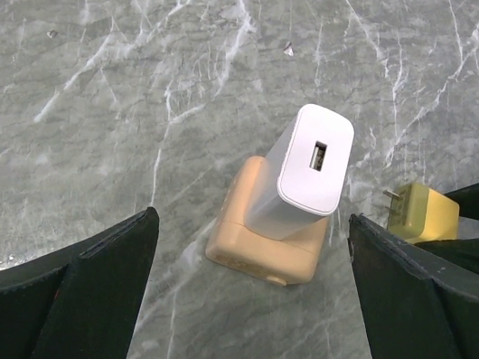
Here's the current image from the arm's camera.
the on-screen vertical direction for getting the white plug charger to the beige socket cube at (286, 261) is down
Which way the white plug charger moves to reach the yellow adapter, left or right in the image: right.
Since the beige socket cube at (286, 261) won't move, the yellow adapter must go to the left in the image to meet it.
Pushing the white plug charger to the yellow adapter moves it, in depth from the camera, farther
